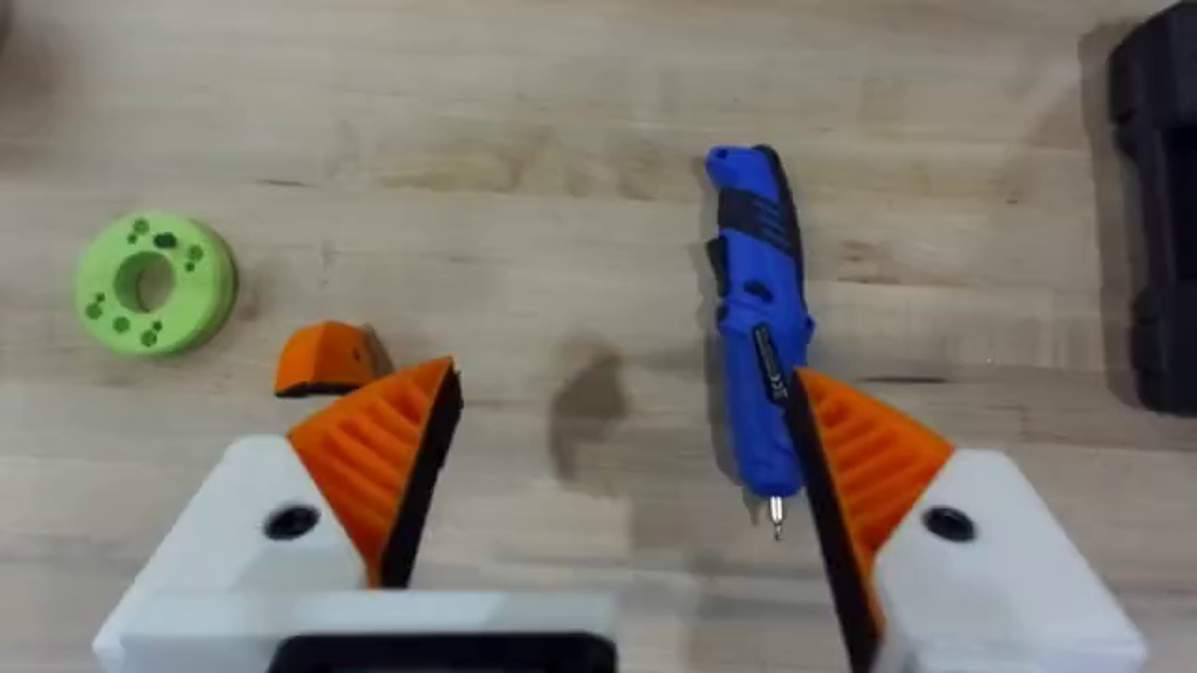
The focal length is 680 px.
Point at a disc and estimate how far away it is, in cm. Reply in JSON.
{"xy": [154, 283], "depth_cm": 43.3}
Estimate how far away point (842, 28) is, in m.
0.44
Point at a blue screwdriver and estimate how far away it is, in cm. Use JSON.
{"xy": [758, 320], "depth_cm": 38.1}
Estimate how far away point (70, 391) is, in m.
0.43
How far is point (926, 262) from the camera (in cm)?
42.2
